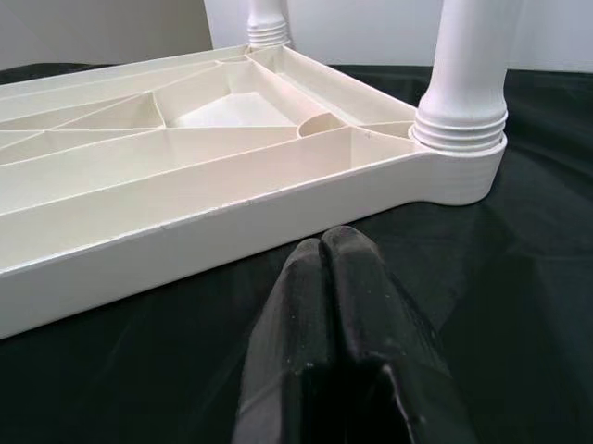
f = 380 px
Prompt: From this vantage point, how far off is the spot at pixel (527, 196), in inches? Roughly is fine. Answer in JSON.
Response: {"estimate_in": 9}

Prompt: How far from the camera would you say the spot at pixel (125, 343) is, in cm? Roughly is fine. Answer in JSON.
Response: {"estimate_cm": 15}

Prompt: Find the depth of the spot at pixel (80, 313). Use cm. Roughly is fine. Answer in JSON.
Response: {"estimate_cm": 19}

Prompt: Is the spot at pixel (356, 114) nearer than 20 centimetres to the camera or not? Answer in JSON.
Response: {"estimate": false}

